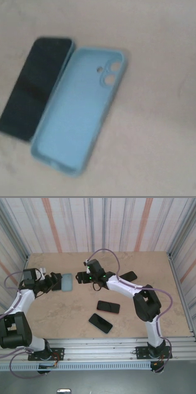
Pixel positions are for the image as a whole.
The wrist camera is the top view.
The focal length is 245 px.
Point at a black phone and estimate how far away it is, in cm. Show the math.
Position in the image: (36, 87)
Edges: (12, 136), (54, 38)
Apparent size = √((54 - 12)² + (136 - 38)²) = 107 px
Real size ≈ 14.4 cm
Distance from the camera = focal length · real size / apparent size = 245 · 14.4 / 107 = 33.0 cm
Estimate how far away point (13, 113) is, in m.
0.319
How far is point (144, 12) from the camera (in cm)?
30.1
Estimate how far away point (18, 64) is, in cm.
36.5
